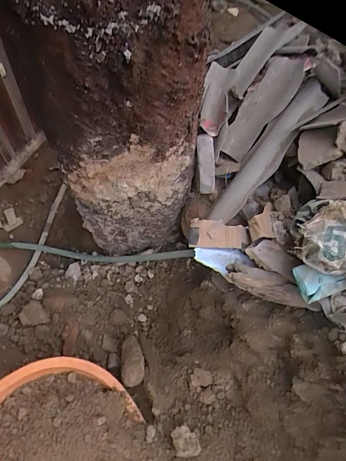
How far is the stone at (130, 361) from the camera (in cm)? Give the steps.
Edges: (131, 335), (131, 388)
Actual size ≈ 13.6 cm
Size in the image = 388 - 335 = 53 px
Focal length ≈ 340 px
Depth = focal length * actual size / size in the image = 340 * 13.6 / 53 = 87.2 cm
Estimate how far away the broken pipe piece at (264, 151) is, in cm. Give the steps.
Edges: (320, 84), (218, 221)
Actual size ≈ 37.3 cm
Size in the image = sqrt((320 - 218)^2 + (221 - 84)^2) = 171 px
Depth = focal length * actual size / size in the image = 340 * 37.3 / 171 = 74.2 cm
